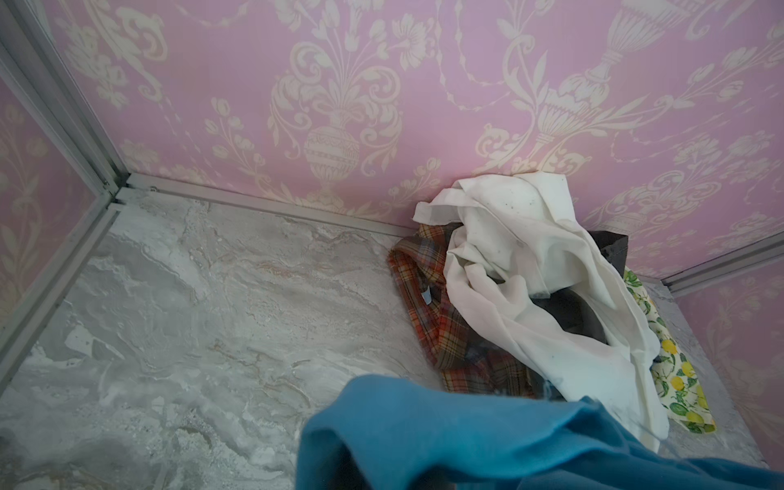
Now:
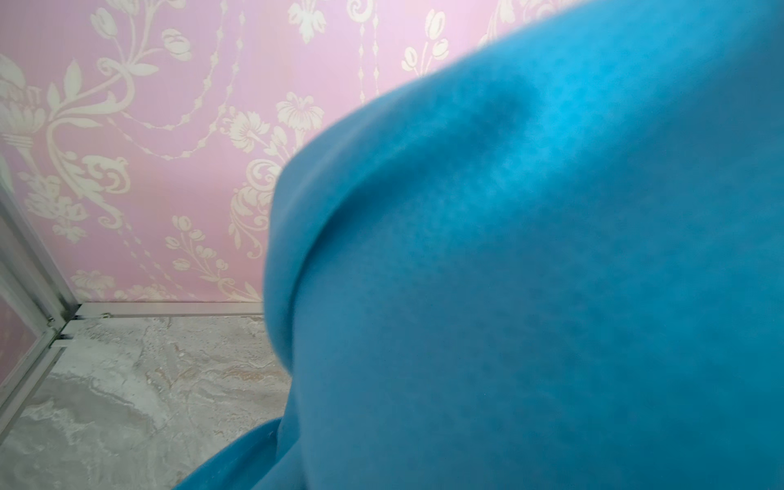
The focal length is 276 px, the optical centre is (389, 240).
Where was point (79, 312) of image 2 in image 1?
[129, 181]
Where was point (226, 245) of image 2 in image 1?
[264, 140]
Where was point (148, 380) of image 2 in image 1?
[191, 256]
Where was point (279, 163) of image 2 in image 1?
[328, 51]
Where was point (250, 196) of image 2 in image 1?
[292, 88]
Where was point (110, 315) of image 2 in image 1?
[157, 189]
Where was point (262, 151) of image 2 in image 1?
[309, 32]
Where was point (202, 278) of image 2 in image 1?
[240, 169]
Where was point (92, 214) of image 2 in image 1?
[132, 81]
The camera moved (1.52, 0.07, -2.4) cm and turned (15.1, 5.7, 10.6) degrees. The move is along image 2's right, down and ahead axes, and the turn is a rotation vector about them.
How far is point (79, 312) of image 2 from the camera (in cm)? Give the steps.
In image 1: (129, 181)
Lens distortion: small
Without the rotation = (129, 181) rotated by (-15.1, -5.7, -10.6) degrees = (71, 309)
Parallax in x = 71 - 79 = -8 px, too small to triangulate
Estimated depth ≈ 40.6 cm
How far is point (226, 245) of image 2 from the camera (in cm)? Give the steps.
In image 1: (264, 140)
Lens distortion: small
Without the rotation = (264, 140) rotated by (-15.1, -5.7, -10.6) degrees = (226, 240)
Parallax in y = 240 - 245 = -5 px, too small to triangulate
Estimated depth ≈ 41.2 cm
